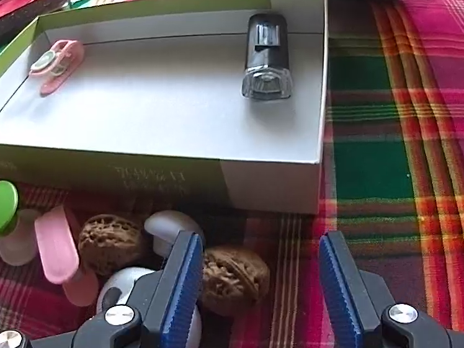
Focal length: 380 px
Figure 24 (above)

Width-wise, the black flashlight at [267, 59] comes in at 2.4cm.
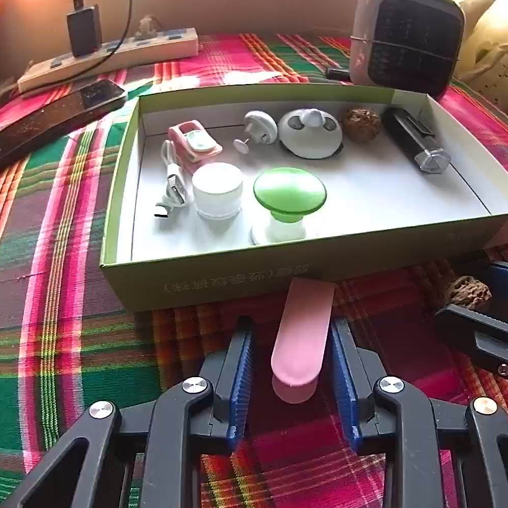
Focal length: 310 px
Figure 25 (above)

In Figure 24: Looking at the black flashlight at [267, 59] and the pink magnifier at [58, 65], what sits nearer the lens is the black flashlight.
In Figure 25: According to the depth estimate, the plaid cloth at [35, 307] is 11.8cm from the camera.
